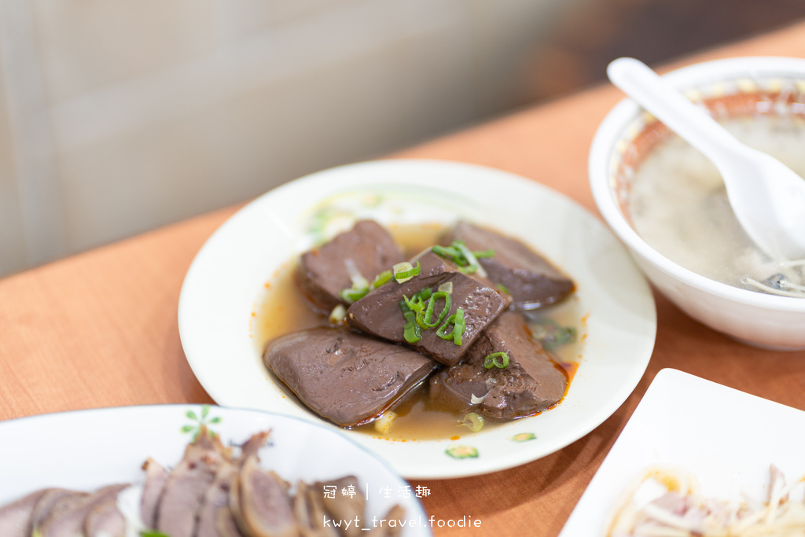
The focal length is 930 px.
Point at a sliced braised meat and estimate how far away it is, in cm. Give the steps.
Location: (345, 373)
Opposite edges: (263, 360), (424, 379)
Size in the image = √((424 − 263)² + (379 − 360)²) = 162 px
Physical size ≈ 6.6 cm
Distance = focal length × physical size / size in the image = 930 × 6.6 / 162 = 37.9 cm
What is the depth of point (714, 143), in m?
0.408
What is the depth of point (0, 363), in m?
0.399
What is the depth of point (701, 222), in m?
0.416
